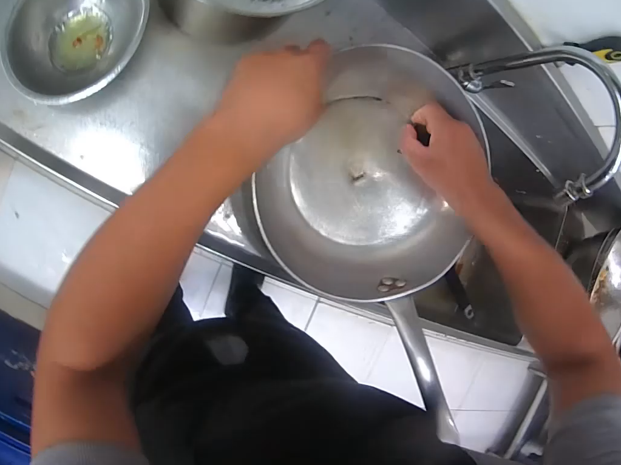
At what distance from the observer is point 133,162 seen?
352mm

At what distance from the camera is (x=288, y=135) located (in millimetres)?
292

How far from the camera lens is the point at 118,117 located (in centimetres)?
33.5

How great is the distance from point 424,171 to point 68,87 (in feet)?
1.292

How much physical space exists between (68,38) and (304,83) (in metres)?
0.262

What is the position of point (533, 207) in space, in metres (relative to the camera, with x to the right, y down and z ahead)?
(0.542, -0.054, 0.797)

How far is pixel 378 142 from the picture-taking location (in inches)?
18.22

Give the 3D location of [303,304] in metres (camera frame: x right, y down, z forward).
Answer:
(-0.032, 0.276, 1.412)

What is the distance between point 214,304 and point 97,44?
1.067 metres

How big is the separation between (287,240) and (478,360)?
188.9 cm

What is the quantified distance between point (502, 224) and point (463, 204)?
4.7 centimetres

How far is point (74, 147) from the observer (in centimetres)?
32.0

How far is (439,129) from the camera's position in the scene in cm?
38.5

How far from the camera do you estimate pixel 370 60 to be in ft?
1.349

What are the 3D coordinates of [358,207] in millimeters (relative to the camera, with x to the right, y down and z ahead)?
(60, -32, 464)

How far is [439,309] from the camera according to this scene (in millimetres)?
850

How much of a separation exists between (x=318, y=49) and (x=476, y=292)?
2.639 feet

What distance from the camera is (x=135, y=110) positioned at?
1.120 feet
